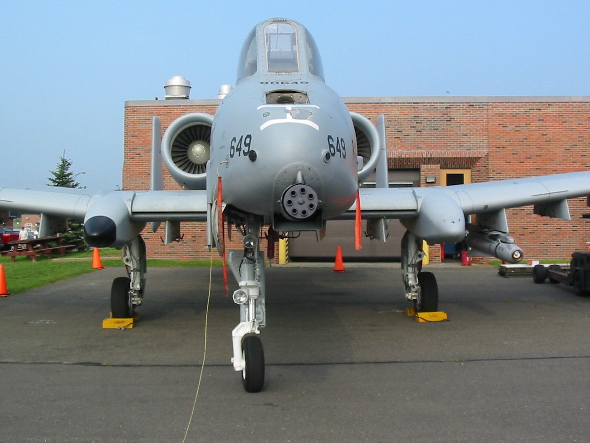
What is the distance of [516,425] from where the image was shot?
464 centimetres

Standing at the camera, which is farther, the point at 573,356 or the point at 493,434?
the point at 573,356

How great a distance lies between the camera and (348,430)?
456 centimetres

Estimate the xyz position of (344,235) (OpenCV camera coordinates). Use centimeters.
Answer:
(170, 49, 1891)

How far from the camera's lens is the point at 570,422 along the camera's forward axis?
4698mm

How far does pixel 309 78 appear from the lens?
6.18m

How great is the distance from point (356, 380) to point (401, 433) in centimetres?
151

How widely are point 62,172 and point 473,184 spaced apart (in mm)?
25225

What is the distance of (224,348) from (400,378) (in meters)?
2.58

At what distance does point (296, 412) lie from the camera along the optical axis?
5.01m

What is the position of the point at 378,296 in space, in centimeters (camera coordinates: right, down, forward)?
(180, 163, 1188)

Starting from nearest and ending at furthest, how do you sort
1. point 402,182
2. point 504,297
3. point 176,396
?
1. point 176,396
2. point 504,297
3. point 402,182

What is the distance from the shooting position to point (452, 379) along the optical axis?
19.7 ft

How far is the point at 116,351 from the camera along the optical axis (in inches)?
289

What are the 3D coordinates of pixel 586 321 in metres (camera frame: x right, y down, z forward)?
(4.79, 1.65, 9.05)

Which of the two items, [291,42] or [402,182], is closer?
[291,42]

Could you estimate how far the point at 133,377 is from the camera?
6.15 meters

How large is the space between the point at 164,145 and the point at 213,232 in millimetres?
3470

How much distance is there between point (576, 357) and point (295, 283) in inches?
323

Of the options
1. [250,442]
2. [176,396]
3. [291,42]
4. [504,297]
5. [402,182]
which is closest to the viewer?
[250,442]

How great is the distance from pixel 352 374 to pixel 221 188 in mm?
2590

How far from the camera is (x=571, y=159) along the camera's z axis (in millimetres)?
17832

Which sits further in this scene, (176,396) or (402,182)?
(402,182)
